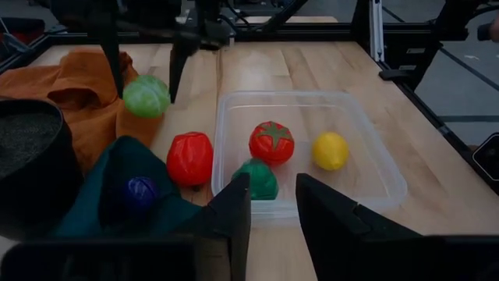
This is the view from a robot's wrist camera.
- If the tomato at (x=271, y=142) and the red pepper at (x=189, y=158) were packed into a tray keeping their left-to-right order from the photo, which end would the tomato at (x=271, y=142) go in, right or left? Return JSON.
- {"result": "right"}
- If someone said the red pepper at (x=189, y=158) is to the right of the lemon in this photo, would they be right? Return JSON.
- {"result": "no"}
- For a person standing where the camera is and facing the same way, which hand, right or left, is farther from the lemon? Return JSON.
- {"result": "left"}
